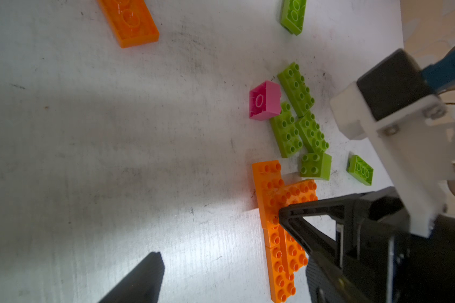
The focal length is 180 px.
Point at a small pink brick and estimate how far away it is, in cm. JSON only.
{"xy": [265, 95], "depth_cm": 18.6}
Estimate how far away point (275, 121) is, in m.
0.220
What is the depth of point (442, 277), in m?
0.090
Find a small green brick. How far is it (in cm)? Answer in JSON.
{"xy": [283, 126], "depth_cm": 22.4}
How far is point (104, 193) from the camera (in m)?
0.138
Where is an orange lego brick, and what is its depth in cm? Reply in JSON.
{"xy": [128, 15], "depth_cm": 14.2}
